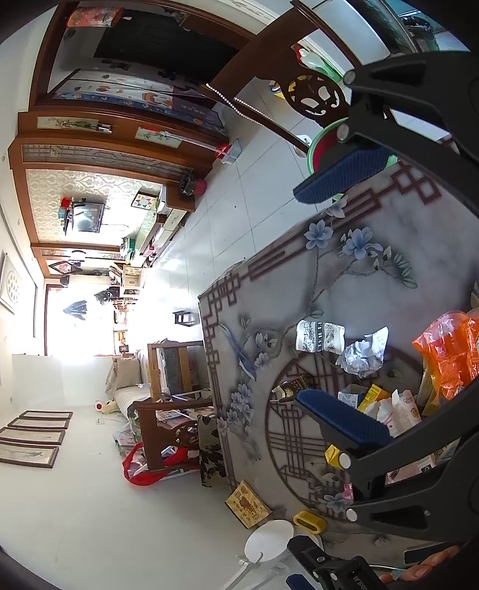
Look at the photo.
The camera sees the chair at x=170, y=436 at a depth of 3.0 feet.
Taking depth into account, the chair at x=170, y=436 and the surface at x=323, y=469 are 2.7 feet apart.
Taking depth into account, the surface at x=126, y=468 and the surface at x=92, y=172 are 8.9 feet apart.
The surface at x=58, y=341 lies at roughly 12.6 feet from the camera.
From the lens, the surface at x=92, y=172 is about 6.2 feet away.
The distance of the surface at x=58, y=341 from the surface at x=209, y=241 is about 13.8 feet.
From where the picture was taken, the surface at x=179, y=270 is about 9.4 feet away.
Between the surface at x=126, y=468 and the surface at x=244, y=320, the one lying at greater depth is the surface at x=126, y=468.
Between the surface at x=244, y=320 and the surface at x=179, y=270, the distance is 8.0 feet.
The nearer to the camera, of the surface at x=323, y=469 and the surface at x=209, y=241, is the surface at x=323, y=469.
